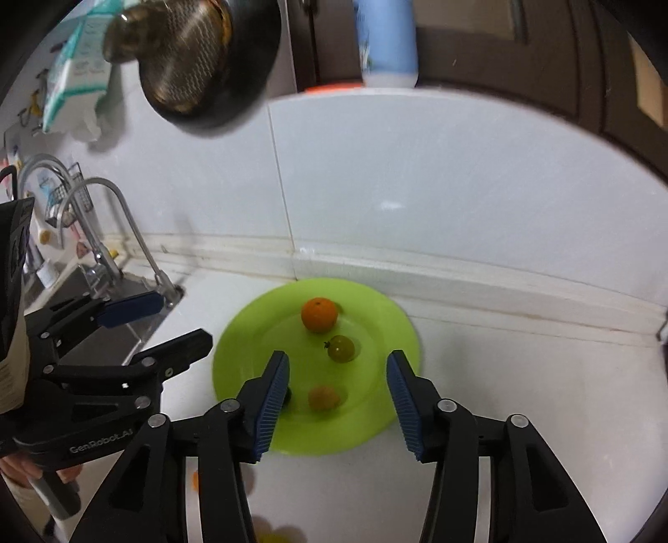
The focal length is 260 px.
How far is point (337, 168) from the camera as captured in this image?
258 mm

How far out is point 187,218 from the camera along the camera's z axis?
379 millimetres

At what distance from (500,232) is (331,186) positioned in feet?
0.653

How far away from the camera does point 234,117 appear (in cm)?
23.3

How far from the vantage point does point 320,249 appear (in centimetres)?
34.2

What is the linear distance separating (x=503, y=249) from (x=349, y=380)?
0.228 m

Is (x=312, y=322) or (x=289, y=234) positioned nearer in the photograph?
(x=312, y=322)

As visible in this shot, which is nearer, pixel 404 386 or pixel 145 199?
pixel 404 386

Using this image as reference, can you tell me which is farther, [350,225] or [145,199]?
[145,199]

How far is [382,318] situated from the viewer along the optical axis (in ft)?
0.944

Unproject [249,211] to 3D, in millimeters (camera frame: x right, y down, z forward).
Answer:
(-123, -106, 333)

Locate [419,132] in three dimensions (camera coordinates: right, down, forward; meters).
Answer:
(0.078, -0.148, 0.204)

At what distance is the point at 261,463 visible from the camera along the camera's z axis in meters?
0.188

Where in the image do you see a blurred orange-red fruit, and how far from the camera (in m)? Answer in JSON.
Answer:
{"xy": [324, 398], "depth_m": 0.222}

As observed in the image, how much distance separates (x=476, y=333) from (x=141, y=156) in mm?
589

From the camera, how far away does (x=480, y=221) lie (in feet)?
0.800

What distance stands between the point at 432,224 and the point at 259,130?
0.225 metres

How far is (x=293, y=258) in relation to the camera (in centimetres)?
34.8
